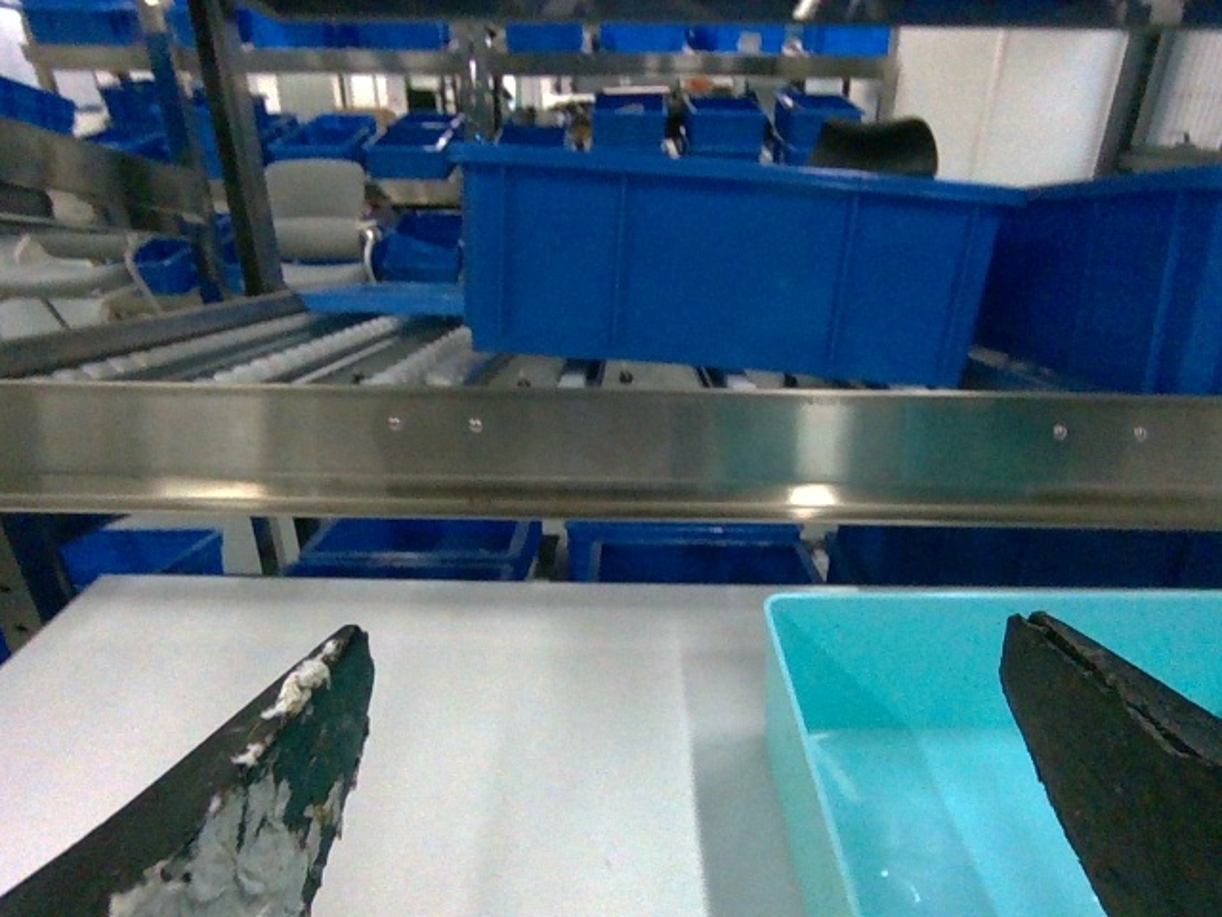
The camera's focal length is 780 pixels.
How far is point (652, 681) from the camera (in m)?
0.523
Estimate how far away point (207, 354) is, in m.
0.868
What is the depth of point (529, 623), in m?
0.579
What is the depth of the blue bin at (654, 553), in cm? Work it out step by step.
Actual span ~ 37.9 cm
Edges: (569, 552), (808, 555)
Span in pixels = sqrt((808 - 569)**2 + (555 - 552)**2) = 239 px
Distance from the camera = focal length * actual span / span in pixels = 780 * 37.9 / 239 = 123.7 cm
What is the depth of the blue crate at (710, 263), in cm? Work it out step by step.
Actual span ~ 43.3 cm
Edges: (467, 244), (980, 286)
Span in pixels = sqrt((980 - 467)**2 + (286 - 244)**2) = 515 px
Distance from the camera = focal length * actual span / span in pixels = 780 * 43.3 / 515 = 65.6 cm
